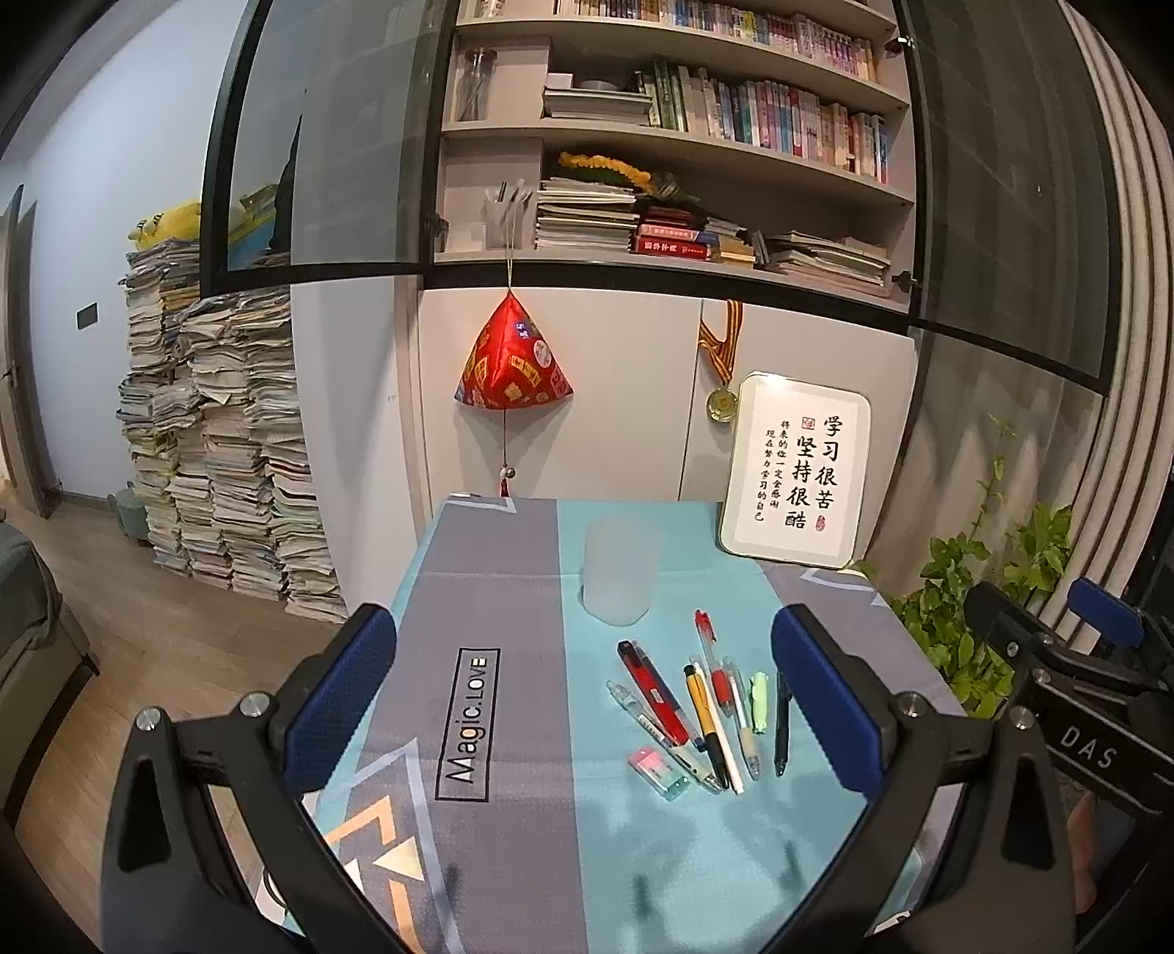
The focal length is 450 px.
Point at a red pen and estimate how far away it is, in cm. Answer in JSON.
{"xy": [719, 680], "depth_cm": 36.9}
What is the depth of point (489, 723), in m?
0.322
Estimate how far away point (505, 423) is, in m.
0.848
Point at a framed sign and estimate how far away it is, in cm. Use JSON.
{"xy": [800, 439], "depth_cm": 54.8}
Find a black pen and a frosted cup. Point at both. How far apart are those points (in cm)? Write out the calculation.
Black pen: at (780, 707), depth ≈ 34.0 cm
Frosted cup: at (629, 564), depth ≈ 41.4 cm
Difference in the image plane ≈ 18.2 cm
Depth difference = 41.4 - 34.0 = 7.4 cm
Total distance = √(difference in the image plane² + depth difference²) = √(18.2² + 7.4²) = 19.6 cm
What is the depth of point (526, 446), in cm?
86.9
